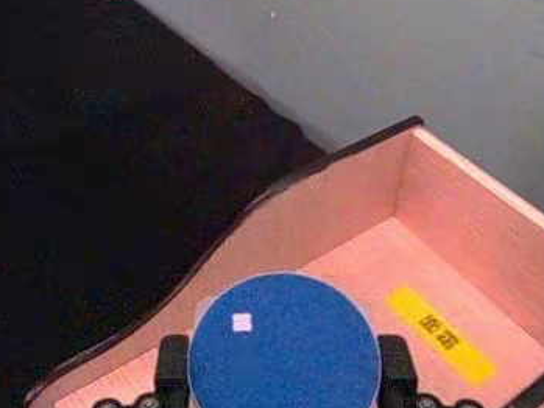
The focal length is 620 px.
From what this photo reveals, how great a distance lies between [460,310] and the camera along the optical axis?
262mm

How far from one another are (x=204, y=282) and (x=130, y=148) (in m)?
0.25

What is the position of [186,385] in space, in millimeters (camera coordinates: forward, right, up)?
(148, -20, -43)

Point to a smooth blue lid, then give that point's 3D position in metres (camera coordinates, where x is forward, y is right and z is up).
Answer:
(282, 365), at (0.148, 0.002, -0.038)

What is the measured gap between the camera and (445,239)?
0.897 ft

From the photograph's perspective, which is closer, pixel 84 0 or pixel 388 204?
pixel 388 204

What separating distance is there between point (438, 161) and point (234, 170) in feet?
0.71

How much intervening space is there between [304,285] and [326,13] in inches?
11.26

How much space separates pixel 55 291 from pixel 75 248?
0.114 feet

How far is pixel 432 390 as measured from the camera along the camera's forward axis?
0.24 meters

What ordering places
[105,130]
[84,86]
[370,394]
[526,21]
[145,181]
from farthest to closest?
[84,86], [105,130], [145,181], [526,21], [370,394]

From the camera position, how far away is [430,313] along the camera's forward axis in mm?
261

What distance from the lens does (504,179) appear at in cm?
34.5

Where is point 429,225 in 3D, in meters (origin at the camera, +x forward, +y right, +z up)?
(0.279, 0.071, -0.009)

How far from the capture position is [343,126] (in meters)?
0.45

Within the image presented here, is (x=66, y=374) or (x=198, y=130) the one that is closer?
(x=66, y=374)

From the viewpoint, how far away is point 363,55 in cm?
39.1

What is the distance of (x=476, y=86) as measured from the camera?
12.97 inches
